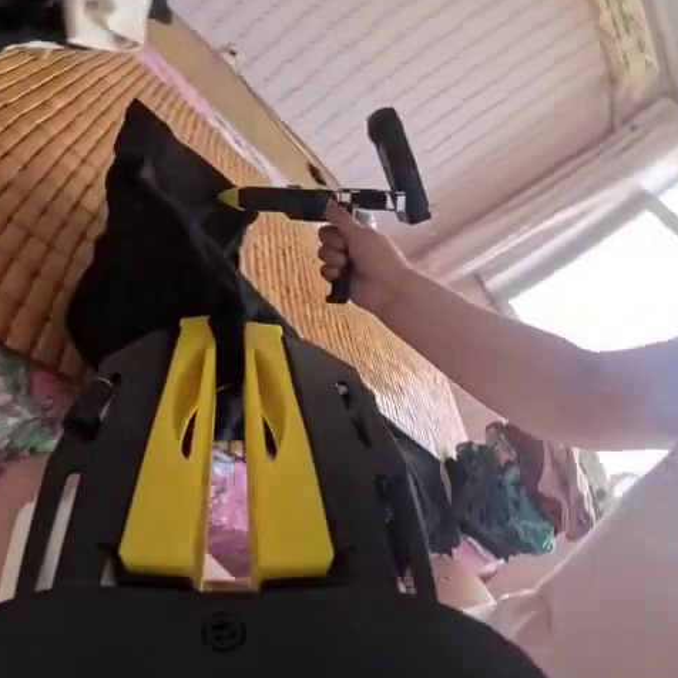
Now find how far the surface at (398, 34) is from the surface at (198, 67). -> 109.4cm
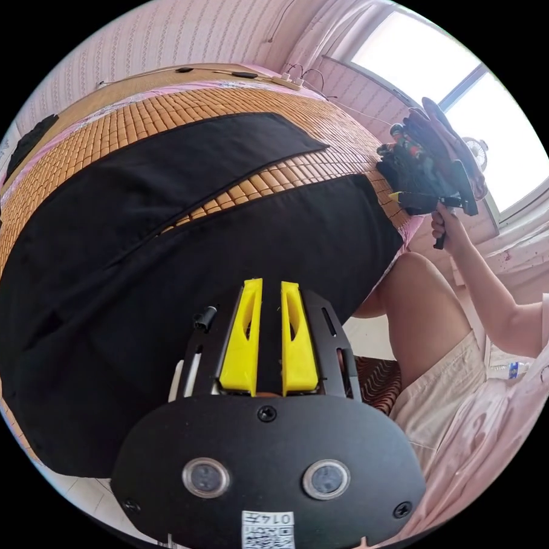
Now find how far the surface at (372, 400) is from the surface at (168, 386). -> 33.9cm
